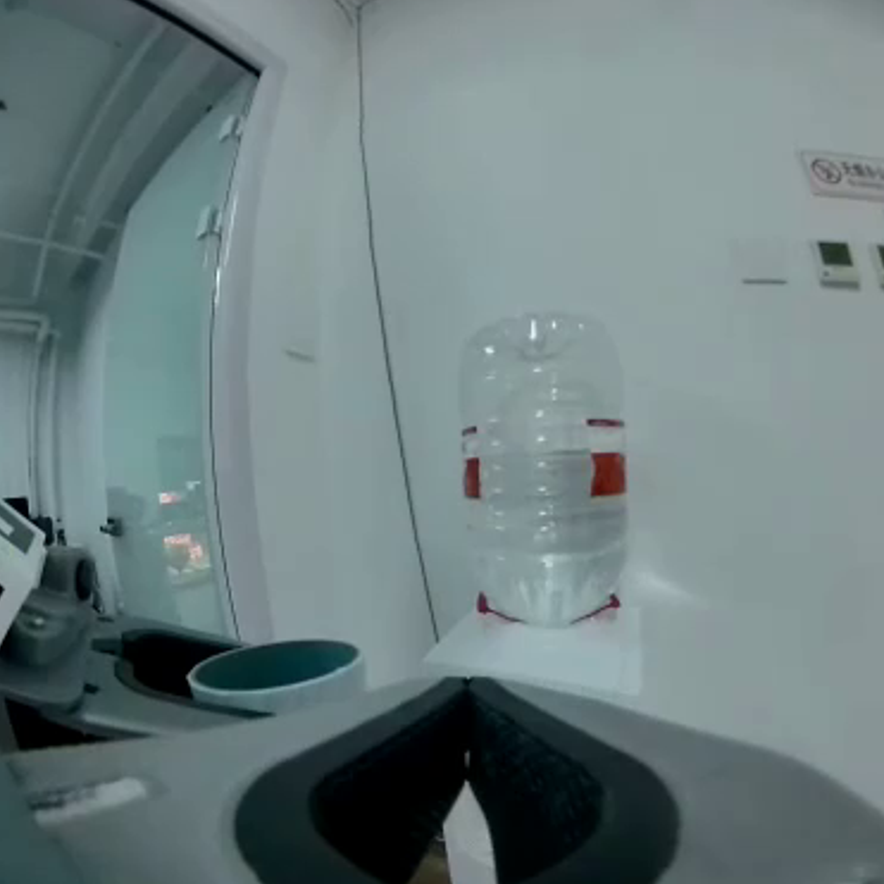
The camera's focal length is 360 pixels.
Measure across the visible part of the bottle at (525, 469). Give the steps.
Physical span ~ 21.6 cm
Edges: (466, 473), (623, 465)
Span in pixels = sqrt((623 - 466)**2 + (473 - 465)**2) = 157 px
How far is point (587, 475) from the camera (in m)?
0.440
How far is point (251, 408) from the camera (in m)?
0.718
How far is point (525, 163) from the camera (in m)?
0.627
